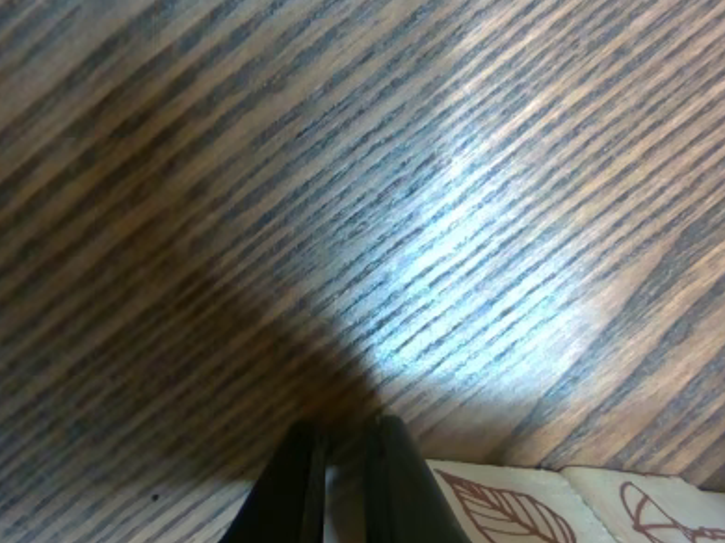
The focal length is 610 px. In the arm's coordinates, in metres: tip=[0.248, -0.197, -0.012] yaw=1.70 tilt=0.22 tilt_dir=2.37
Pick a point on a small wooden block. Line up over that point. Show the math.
Small wooden block: pixel (532, 529)
Where the gripper would land: (327, 444)
Offset right in the picture ≈ 0.028 m
Offset up in the picture ≈ -0.008 m
Picture right, in the arm's axes = (cos(yaw), sin(yaw)) = (cos(1.70), sin(1.70)) = (-0.129, 0.992)
Picture up, in the arm's axes = (-sin(yaw), cos(yaw)) = (-0.992, -0.129)
Move = offset right × picture right + offset up × picture up = 0.028 × (-0.129, 0.992) + (-0.008) × (-0.992, -0.129) = (0.004, 0.029) m
New position = tip + move = (0.248, -0.197) + (0.004, 0.029) = (0.252, -0.168) m
Length of the move = √(0.004² + 0.029²) = 0.029 m
Lined up already (within 0.02 m)? 0.029 ≥ 0.02, so no
